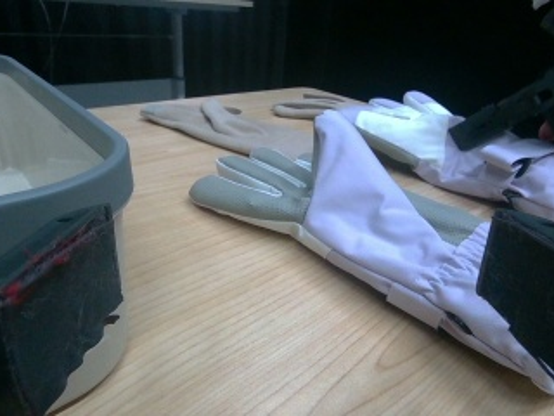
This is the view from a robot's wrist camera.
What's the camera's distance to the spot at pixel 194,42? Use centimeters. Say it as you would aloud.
one hundred sixty-six centimetres
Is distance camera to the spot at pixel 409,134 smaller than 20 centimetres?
no
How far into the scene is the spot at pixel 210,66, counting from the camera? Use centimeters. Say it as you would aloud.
one hundred seventy-three centimetres
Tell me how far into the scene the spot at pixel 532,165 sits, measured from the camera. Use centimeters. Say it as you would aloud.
thirty centimetres
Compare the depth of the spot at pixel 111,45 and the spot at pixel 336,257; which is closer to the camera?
the spot at pixel 336,257
